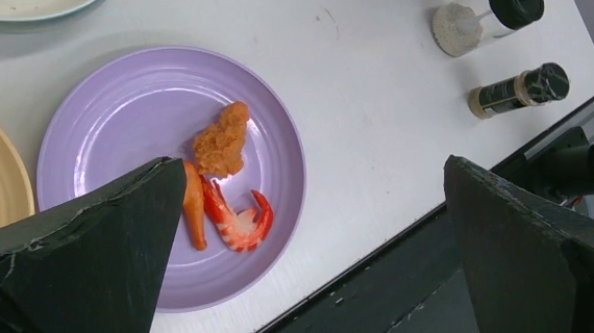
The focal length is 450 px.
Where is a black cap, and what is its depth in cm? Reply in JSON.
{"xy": [548, 78], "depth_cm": 46.4}
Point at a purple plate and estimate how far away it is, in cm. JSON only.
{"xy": [133, 112], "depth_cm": 34.3}
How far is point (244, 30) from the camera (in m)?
0.415
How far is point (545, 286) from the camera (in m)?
0.083
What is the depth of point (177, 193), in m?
0.143
